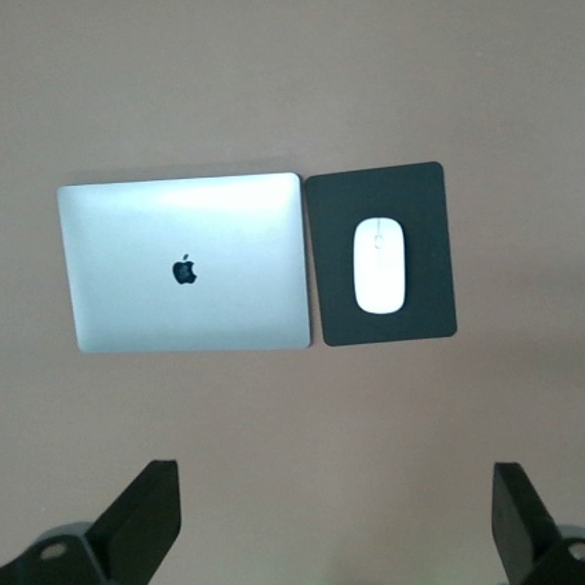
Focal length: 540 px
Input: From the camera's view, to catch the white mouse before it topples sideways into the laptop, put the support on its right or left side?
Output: left
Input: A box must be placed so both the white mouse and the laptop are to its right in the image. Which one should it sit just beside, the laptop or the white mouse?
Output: the laptop
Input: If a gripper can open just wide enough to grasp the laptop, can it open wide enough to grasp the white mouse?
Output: yes
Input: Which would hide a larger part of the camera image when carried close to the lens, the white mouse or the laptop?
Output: the laptop
